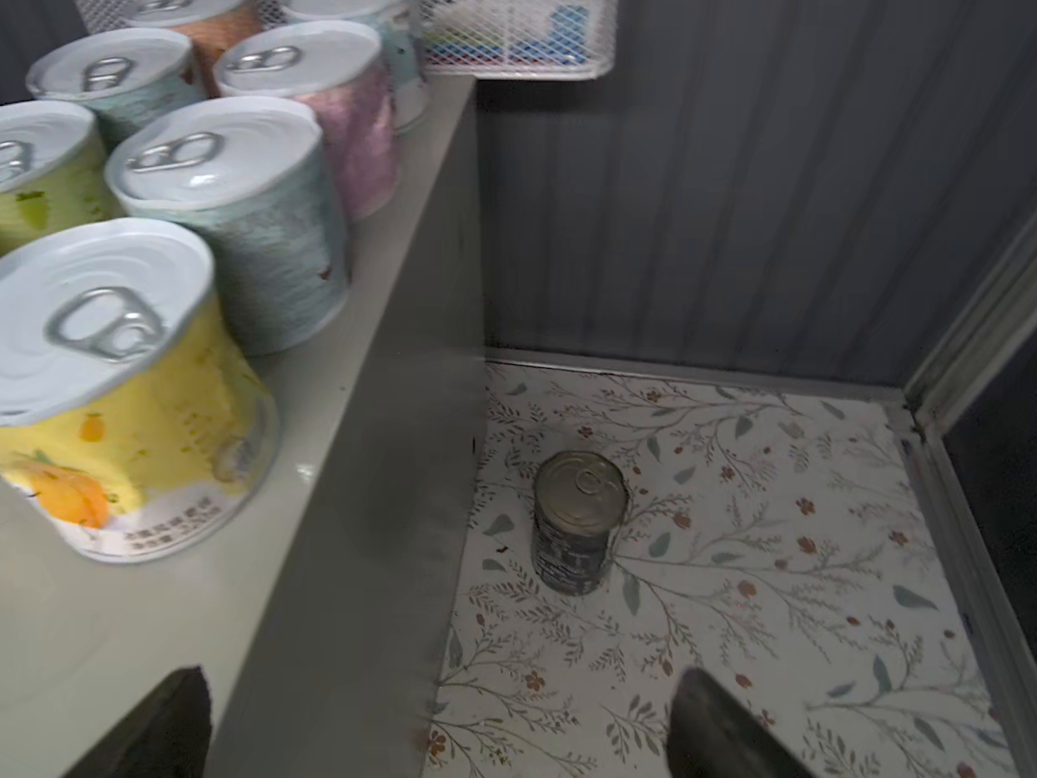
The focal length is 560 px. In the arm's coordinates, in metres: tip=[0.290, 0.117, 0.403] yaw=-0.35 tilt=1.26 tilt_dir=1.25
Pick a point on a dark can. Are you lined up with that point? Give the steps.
Dark can: pixel (576, 522)
Spot straight below the gripper: below the picture
Gap right in the picture ~ 0.085 m
Gap up in the picture ~ 0.202 m
Picture right, in the arm's axes = (cos(yaw), sin(yaw)) = (cos(-0.35), sin(-0.35)) = (0.939, -0.343)
Picture up, in the arm's axes = (-sin(yaw), cos(yaw)) = (0.343, 0.939)
Move = gap right * picture right + gap up * picture up = 0.085 * (0.939, -0.343) + 0.202 * (0.343, 0.939) = (0.149, 0.161) m
Target = tip + move = (0.290, 0.117) + (0.149, 0.161) = (0.439, 0.278) m
Length of the move = sqrt(0.149**2 + 0.161**2) = 0.219 m
Lined up (within 0.02 m)? 0.219 >= 0.02, so no
